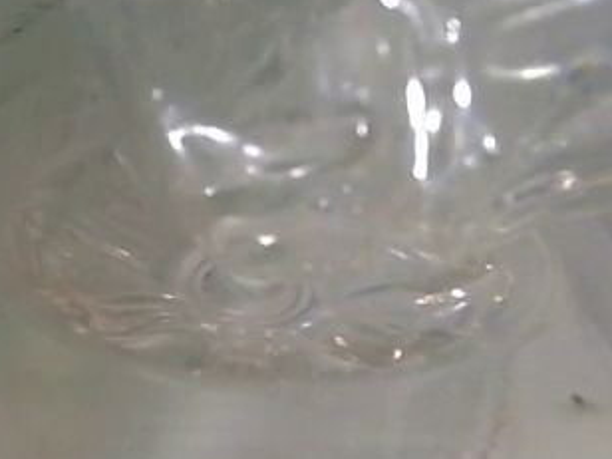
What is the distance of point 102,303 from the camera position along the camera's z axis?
0.096 m

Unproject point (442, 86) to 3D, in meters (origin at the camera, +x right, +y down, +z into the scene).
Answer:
(0.016, -0.017, 0.094)

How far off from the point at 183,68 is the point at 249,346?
0.115ft

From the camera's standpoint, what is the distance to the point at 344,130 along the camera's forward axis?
94 millimetres

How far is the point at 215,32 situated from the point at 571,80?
0.141ft

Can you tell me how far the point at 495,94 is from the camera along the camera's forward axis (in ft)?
0.313

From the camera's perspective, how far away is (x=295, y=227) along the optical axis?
0.098 meters

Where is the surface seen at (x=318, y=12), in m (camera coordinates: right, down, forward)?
(0.001, -0.026, 0.090)

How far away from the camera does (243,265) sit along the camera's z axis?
9.9 cm

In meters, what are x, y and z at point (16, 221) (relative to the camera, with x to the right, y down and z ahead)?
(-0.036, -0.001, 0.096)

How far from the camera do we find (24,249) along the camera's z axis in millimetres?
96

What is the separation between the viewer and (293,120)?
9.3 cm

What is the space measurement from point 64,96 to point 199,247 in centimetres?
2.6

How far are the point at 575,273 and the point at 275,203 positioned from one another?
41mm

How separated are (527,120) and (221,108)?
0.037m

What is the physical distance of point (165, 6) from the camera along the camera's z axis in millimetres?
90

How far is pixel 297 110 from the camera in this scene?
3.66 inches

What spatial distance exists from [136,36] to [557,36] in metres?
0.050
